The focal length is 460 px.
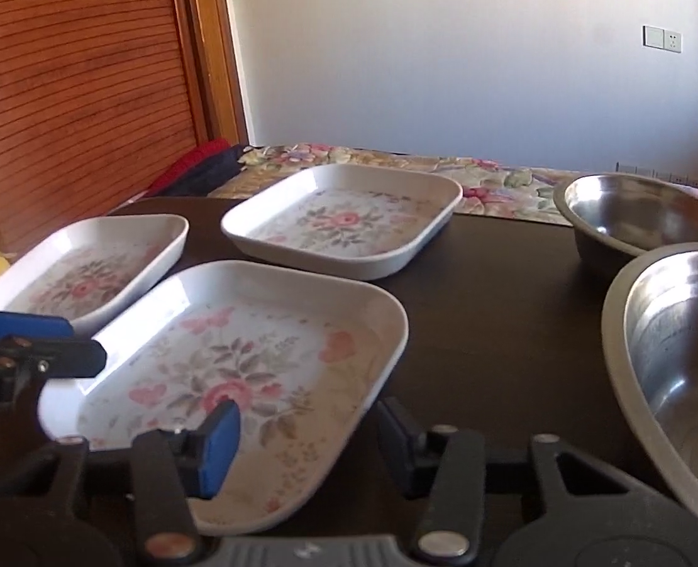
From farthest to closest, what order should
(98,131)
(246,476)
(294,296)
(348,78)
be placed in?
(348,78) → (98,131) → (294,296) → (246,476)

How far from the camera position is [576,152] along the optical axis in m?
1.741

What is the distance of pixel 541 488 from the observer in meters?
0.068

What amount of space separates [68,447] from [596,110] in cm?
202.3

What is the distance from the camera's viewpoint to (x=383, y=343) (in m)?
0.212

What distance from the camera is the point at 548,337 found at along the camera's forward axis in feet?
0.711

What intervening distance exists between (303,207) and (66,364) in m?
0.234

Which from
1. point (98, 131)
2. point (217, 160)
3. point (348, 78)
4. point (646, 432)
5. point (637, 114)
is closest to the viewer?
point (646, 432)

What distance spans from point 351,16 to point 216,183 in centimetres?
118.8

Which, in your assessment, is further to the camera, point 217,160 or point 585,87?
point 585,87

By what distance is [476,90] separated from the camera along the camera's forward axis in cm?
178.3

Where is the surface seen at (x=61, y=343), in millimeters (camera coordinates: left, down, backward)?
(125, 26, -175)

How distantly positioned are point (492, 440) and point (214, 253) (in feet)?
0.763

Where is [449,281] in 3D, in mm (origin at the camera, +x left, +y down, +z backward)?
(-58, -1, -265)

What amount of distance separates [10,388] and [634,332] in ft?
0.739

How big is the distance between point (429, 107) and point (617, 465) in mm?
1952

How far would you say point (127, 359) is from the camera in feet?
0.729

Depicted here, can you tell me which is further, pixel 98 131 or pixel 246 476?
pixel 98 131

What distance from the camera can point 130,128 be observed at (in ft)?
3.209

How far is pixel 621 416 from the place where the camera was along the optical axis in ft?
0.554

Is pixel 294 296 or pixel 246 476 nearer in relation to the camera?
pixel 246 476

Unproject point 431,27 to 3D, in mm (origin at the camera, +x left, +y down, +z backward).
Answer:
(-359, -1061, -1710)

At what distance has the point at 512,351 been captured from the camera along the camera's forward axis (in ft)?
0.693
